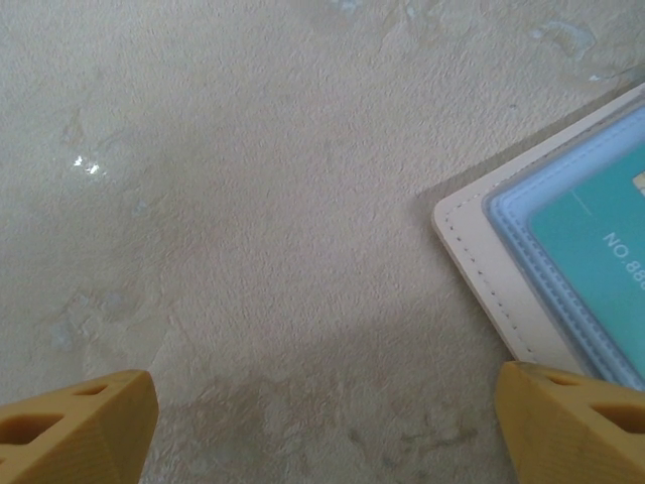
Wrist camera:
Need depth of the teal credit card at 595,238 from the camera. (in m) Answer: Approx. 0.085 meters
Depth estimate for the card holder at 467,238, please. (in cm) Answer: Approx. 10.0 centimeters
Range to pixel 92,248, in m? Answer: Approx. 0.118 meters
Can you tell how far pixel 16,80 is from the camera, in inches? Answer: Approx. 5.1 inches
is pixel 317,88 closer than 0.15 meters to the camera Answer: Yes
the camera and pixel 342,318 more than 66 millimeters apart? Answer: Yes
